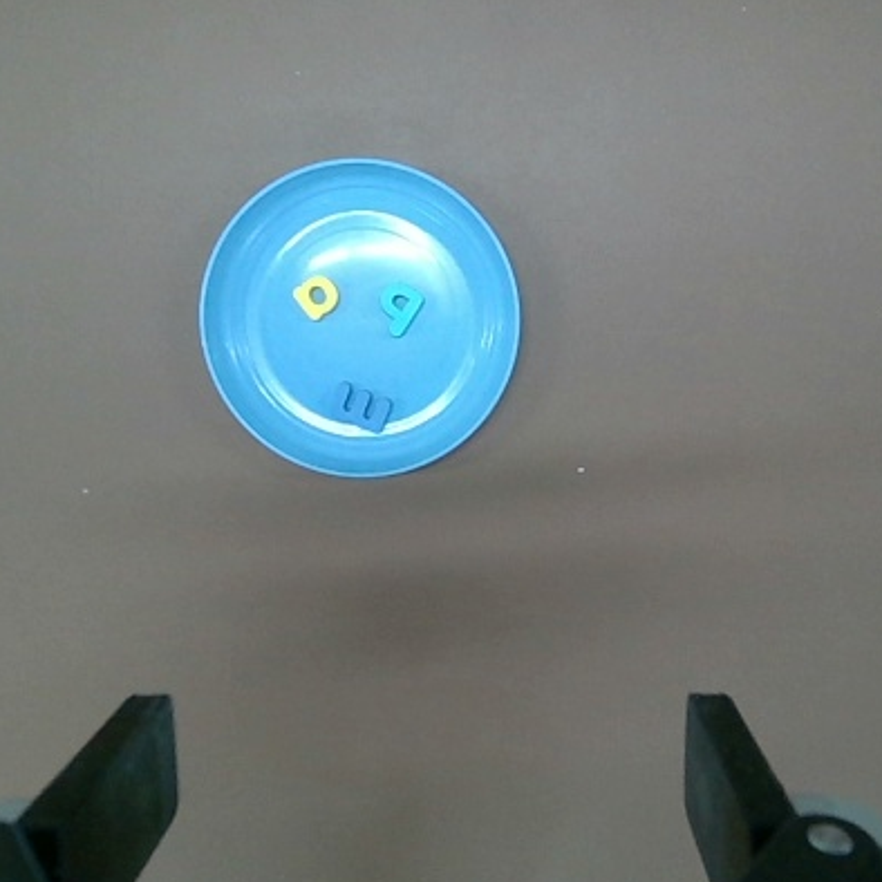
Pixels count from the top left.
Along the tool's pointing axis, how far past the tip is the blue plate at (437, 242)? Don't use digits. Forty centimetres.
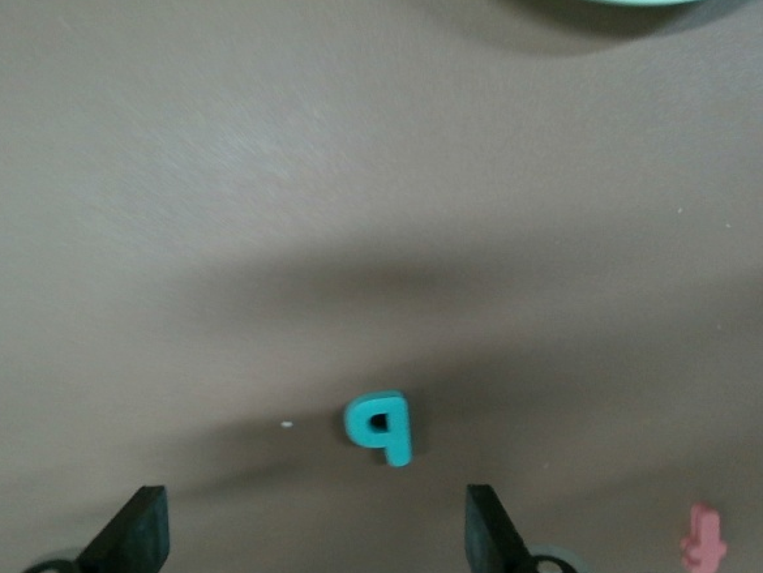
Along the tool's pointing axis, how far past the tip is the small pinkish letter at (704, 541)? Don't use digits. Seven centimetres.
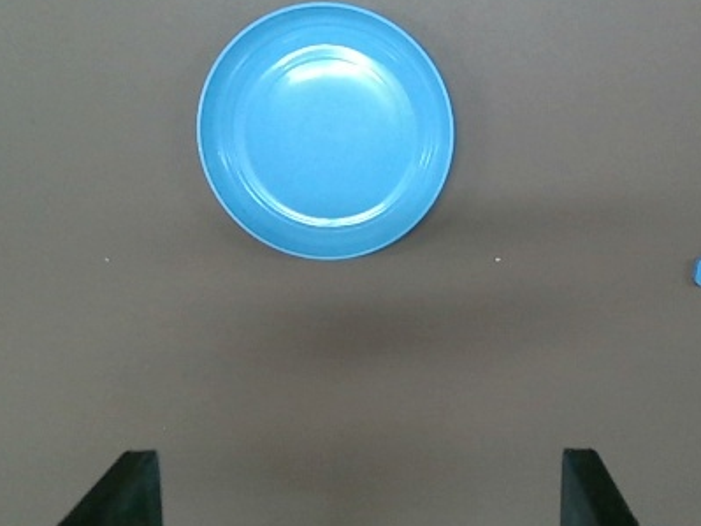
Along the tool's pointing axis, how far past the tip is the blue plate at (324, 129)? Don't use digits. Thirty-nine centimetres.
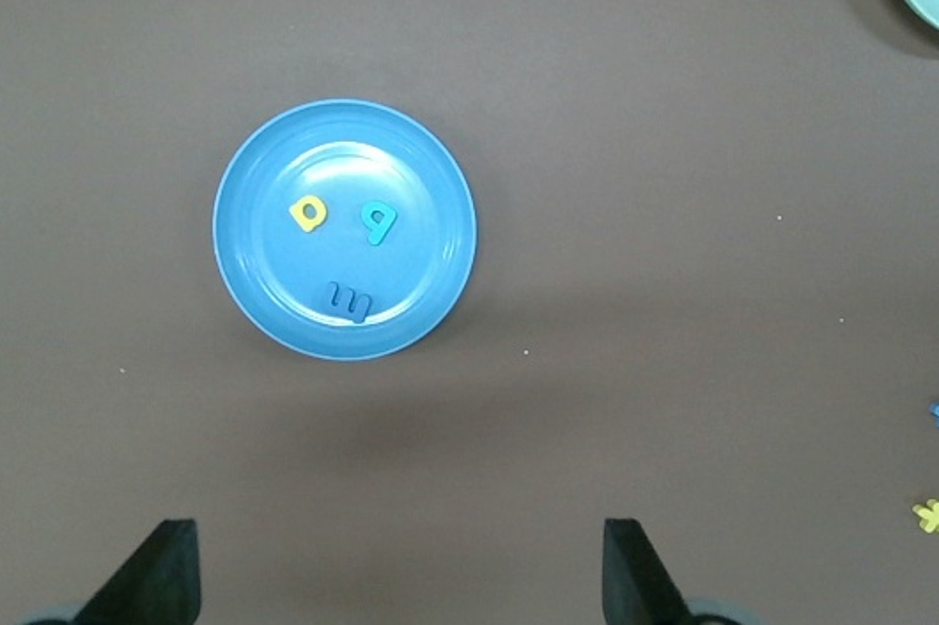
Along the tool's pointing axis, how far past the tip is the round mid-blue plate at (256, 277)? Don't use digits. Thirty-seven centimetres.
